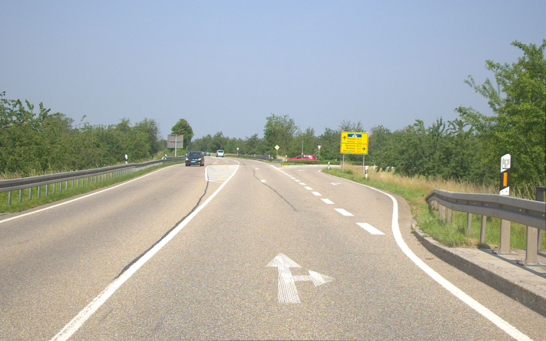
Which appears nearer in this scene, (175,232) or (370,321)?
(370,321)

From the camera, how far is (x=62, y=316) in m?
8.59

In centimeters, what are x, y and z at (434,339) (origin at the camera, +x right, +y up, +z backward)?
(133, -139, -791)

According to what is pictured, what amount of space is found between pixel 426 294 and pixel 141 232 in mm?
8096

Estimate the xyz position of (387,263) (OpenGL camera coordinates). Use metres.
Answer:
(1.58, -1.30, -13.25)

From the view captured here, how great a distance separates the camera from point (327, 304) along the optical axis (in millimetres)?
9516

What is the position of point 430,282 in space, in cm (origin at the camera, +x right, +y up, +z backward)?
(186, -133, -1135)

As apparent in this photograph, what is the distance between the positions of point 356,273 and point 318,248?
2946 millimetres

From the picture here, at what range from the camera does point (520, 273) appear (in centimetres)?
1095

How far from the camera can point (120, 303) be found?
9.32 metres

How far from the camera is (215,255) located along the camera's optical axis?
1361 cm

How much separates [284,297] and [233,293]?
0.54 m

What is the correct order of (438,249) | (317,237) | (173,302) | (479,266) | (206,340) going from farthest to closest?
(317,237)
(438,249)
(479,266)
(173,302)
(206,340)

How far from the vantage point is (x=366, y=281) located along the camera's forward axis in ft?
37.0

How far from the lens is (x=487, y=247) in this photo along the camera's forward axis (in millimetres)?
13804

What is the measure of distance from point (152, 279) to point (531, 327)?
171 inches

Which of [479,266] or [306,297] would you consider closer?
[306,297]

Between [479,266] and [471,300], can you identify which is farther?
[479,266]

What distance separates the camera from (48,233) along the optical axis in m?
17.0

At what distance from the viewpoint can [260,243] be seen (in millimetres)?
15681

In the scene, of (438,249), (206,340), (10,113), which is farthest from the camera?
(10,113)

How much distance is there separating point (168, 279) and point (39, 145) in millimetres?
53520

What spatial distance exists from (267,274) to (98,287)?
88.4 inches
